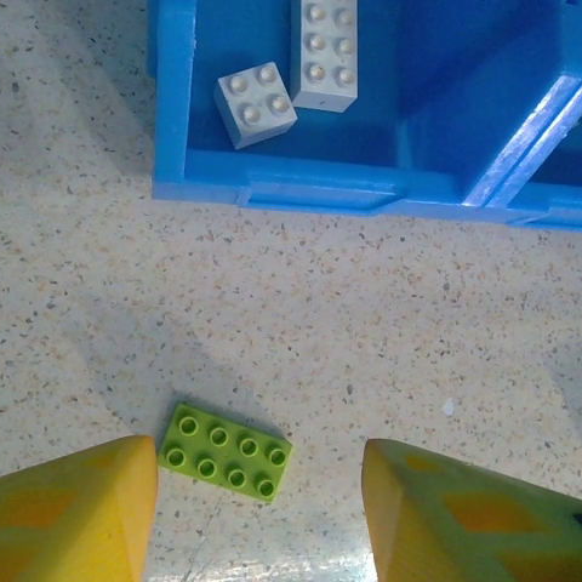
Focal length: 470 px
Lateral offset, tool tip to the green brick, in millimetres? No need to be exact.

Left by 23 mm.

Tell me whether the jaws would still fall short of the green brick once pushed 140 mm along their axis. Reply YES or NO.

NO.

